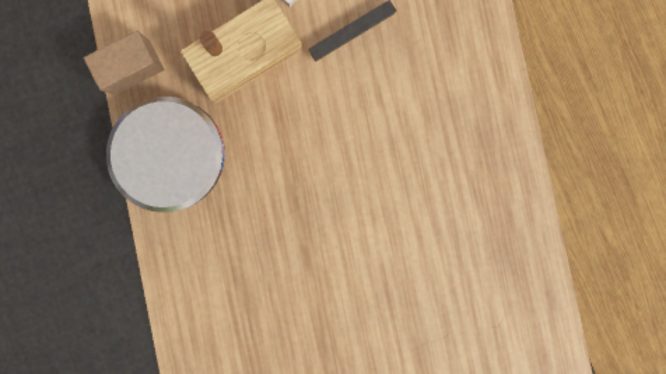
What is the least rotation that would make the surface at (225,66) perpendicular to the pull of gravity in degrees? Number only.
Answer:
0
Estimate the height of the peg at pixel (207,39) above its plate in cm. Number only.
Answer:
6
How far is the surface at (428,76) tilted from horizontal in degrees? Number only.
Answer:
0
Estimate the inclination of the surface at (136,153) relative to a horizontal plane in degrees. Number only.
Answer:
0
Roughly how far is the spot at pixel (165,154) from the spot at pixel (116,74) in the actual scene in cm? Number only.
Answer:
7
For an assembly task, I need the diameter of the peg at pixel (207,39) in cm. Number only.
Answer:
1
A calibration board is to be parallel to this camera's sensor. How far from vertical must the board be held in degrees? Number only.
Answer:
87
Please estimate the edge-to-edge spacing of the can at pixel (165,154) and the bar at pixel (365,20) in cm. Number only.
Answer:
9
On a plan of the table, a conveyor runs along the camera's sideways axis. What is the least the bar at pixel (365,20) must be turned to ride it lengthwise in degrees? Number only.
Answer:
31
